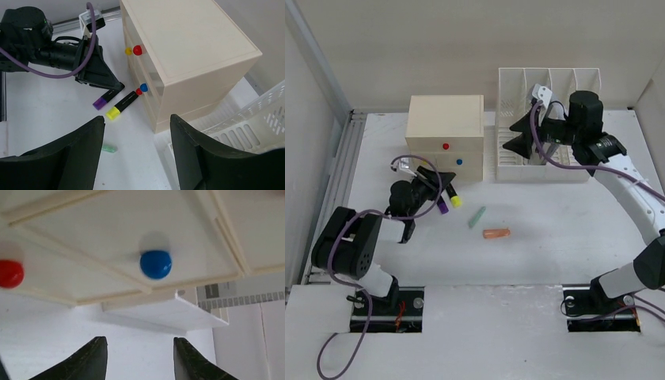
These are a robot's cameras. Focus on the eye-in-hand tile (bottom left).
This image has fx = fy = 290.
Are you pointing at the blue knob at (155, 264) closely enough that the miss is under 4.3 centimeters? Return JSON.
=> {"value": true}
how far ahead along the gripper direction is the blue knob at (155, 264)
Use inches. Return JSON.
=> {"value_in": 1.7}
